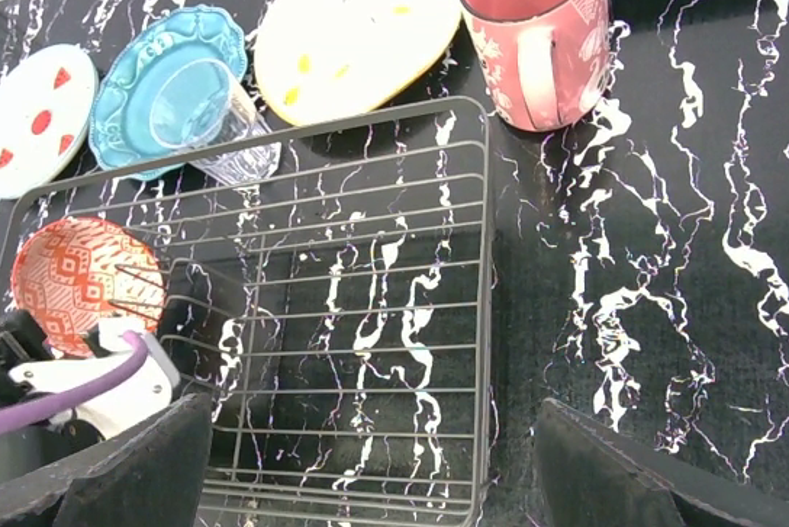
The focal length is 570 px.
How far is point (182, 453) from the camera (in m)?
0.13
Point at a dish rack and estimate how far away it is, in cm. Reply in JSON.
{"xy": [327, 309], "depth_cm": 46.3}
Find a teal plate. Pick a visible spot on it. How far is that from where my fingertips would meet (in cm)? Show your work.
Where the fingertips would meet: at (365, 413), depth ≈ 14.9 cm
Teal plate: at (195, 34), depth ≈ 60.2 cm
Forward = object depth - fingertip depth = 60.2 - 14.9 = 45.3 cm
Right of the fingertips ≈ -18.8 cm
Down from the fingertips ≈ -34.5 cm
Distance = √(forward² + right² + down²) = √(45.3² + (-18.8)² + (-34.5)²) = 60.0 cm
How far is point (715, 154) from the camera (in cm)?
37.5
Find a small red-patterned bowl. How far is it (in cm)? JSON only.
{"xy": [81, 270], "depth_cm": 49.3}
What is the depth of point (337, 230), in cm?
48.0
